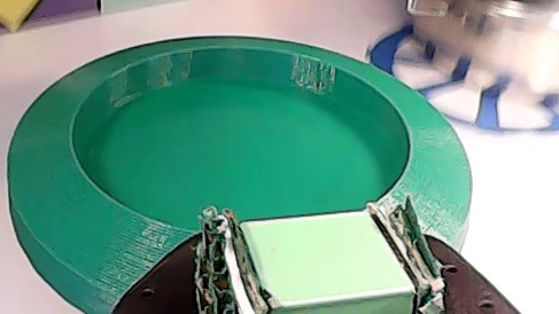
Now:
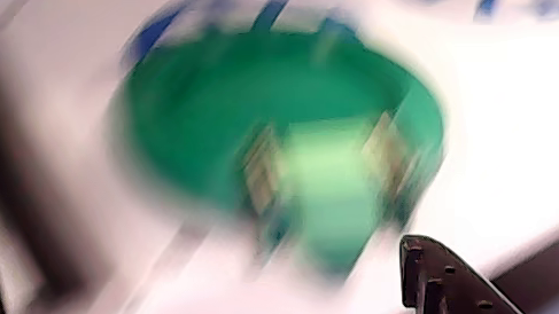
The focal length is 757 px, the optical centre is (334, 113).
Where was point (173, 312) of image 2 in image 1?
out of view
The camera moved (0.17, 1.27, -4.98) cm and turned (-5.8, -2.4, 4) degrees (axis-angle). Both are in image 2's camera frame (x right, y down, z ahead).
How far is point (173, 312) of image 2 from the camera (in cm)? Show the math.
In image 1: out of view, so can't triangulate
Estimated depth ≈ 20.3 cm
